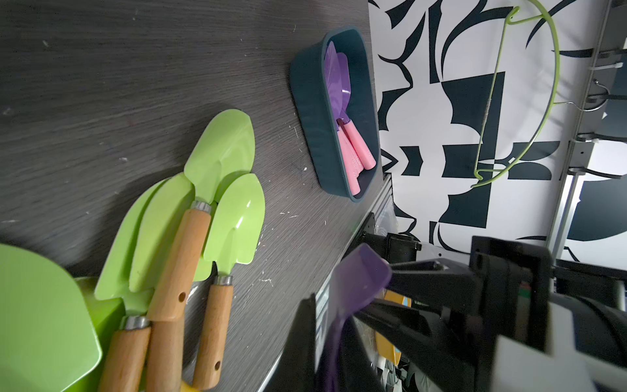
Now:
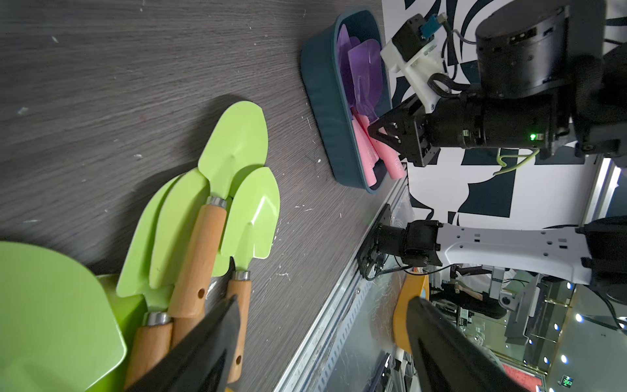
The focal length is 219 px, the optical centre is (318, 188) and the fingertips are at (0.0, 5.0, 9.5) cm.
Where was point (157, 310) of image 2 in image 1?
[136, 313]
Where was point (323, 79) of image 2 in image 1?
[311, 91]
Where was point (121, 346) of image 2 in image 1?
[96, 350]
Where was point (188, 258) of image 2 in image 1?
[170, 262]
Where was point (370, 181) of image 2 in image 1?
[354, 190]
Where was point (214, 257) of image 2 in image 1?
[197, 262]
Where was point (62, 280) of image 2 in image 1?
[38, 281]
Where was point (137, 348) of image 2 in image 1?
[113, 352]
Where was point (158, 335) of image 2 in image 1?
[136, 339]
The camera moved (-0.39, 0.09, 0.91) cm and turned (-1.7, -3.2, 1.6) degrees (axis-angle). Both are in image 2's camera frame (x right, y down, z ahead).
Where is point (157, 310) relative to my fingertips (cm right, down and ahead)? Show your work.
In image 1: (136, 313)
Lens distortion: small
With the camera's turn undone = (136, 313) rotated by (1.7, 3.2, -1.6) degrees = (162, 304)
Parallax in y = 304 − 310 = -6 px, too small to triangulate
Estimated depth ≈ 16.2 cm
Right of the camera ≈ -12.0 cm
Down from the camera ≈ 8.4 cm
Offset = (right, down, depth) − fingertips = (-12.0, 8.4, 16.2) − (0.0, 5.0, 9.5) = (-12.0, 3.4, 6.7) cm
Between the fingers? no
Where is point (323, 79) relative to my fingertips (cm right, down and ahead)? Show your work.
In image 1: (311, 91)
Lens distortion: small
With the camera's turn undone = (311, 91) rotated by (1.7, 3.2, -1.6) degrees = (320, 83)
Parallax in y = 83 − 79 = 4 px, too small to triangulate
Estimated depth ≈ 26.6 cm
Right of the camera ≈ 0.6 cm
Down from the camera ≈ -12.5 cm
Offset = (right, down, depth) − fingertips = (0.6, -12.5, 26.6) − (0.0, 5.0, 9.5) = (0.6, -17.5, 17.1) cm
Between the fingers? no
